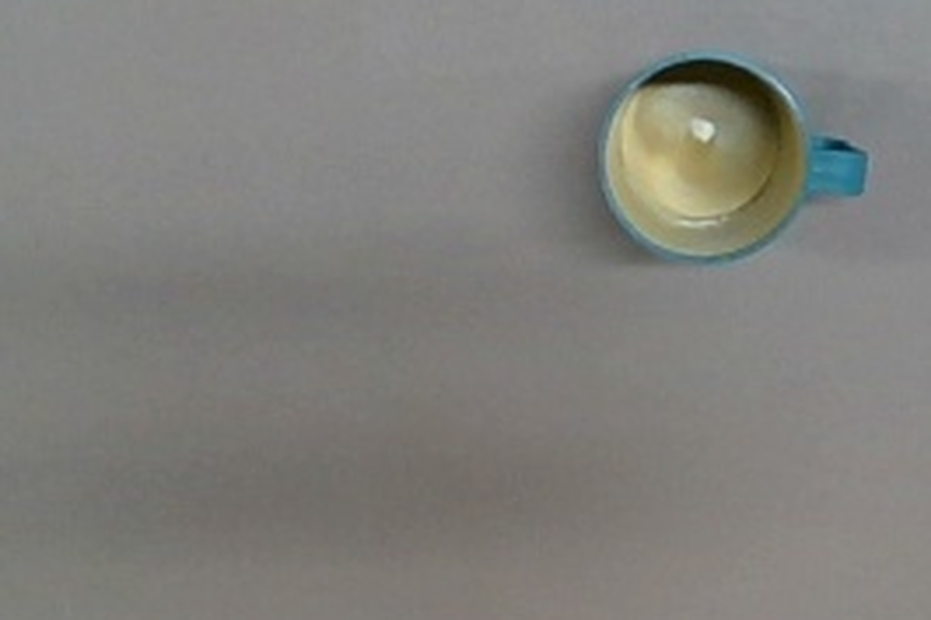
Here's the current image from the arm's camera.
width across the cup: 91mm
